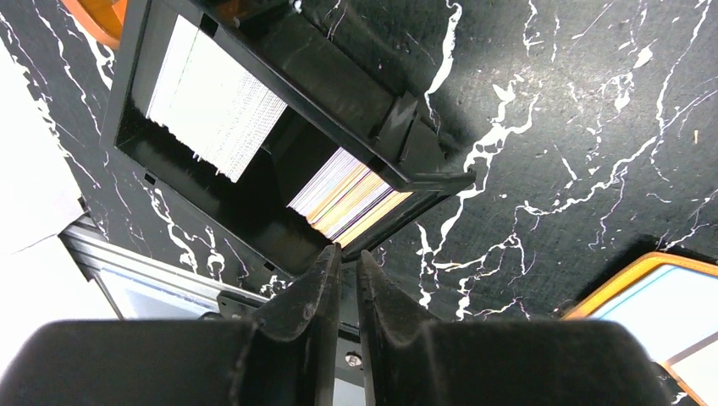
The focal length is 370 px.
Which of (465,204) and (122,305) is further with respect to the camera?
(122,305)

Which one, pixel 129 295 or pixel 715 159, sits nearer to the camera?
pixel 715 159

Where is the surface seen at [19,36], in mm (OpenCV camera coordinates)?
(-262, -134, 285)

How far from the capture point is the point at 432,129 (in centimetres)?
22.7

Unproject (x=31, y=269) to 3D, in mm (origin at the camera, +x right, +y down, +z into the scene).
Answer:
(-383, 75, 432)

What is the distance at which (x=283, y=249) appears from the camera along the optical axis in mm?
244

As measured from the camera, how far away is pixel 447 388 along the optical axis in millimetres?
30

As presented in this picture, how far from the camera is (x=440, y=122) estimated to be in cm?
22.4

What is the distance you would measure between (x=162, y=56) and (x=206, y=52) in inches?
0.99

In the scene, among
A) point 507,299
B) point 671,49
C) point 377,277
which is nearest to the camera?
point 377,277

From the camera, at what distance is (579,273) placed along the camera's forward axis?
0.261 metres

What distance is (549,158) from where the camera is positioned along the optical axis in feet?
0.710

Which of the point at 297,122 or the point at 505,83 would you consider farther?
the point at 297,122

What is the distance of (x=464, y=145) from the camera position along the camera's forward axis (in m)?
0.228

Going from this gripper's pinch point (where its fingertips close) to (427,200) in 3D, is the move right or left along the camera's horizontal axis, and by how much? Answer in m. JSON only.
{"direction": "right", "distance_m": 0.046}

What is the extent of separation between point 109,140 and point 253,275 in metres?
0.220

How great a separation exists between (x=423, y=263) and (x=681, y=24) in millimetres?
210

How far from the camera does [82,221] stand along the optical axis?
45.2 centimetres

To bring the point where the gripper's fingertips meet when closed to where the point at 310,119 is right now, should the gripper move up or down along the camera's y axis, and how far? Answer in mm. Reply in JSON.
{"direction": "up", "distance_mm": 55}

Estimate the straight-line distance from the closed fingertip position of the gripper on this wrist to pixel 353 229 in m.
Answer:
0.088

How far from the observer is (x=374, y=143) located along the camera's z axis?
0.162 m

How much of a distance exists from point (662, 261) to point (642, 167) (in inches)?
2.61

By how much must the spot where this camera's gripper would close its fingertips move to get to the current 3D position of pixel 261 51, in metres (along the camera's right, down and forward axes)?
(-0.035, -0.082, 0.002)

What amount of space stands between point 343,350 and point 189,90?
0.344 metres

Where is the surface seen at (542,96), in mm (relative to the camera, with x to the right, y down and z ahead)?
(103, -60, 197)

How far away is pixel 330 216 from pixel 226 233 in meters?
0.067

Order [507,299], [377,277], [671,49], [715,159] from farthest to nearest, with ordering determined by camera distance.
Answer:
[507,299] > [715,159] > [671,49] > [377,277]
